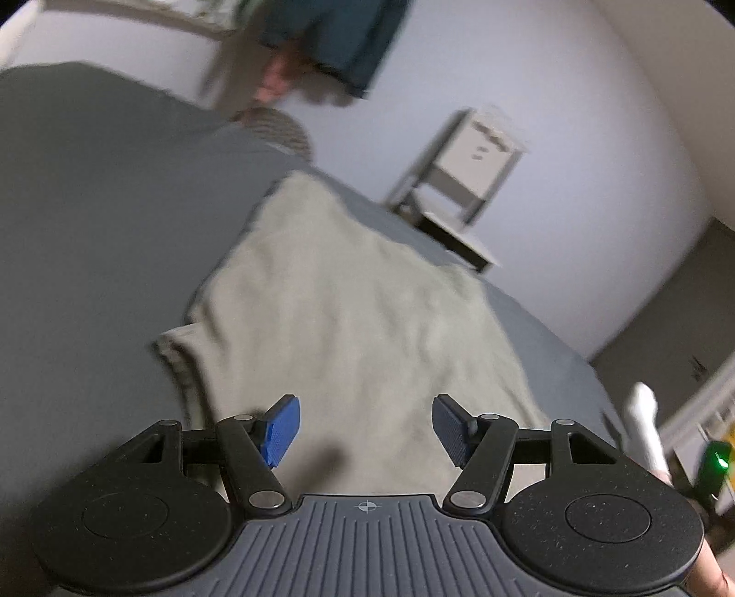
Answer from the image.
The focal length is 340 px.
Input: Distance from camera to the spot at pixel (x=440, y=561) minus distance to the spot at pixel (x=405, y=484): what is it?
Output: -0.150 meters
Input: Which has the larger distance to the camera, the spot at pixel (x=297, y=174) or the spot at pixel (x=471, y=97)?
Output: The spot at pixel (x=471, y=97)
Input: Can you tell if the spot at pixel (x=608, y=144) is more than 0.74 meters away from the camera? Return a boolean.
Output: True
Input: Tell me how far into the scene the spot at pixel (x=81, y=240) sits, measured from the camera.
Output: 0.164 meters
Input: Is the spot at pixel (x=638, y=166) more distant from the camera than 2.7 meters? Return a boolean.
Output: False
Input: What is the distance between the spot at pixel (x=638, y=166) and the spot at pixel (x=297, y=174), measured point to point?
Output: 2.162 meters
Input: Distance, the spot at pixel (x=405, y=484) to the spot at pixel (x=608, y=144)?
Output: 2.114 meters
